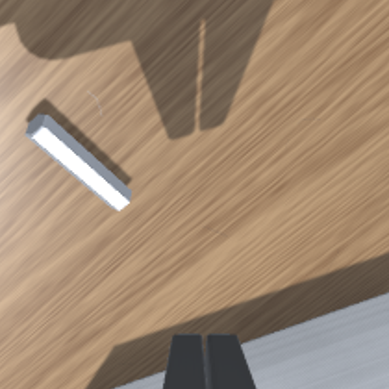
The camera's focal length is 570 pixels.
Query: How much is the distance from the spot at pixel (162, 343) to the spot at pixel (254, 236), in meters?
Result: 0.050 m
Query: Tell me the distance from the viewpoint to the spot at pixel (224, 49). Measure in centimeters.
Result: 13.3 cm
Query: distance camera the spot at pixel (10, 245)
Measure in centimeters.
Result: 14.4 cm
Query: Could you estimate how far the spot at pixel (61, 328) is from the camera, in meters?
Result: 0.169 m
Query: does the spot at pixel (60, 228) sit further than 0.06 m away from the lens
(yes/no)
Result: yes
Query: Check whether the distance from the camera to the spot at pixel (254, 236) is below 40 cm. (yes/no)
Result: yes
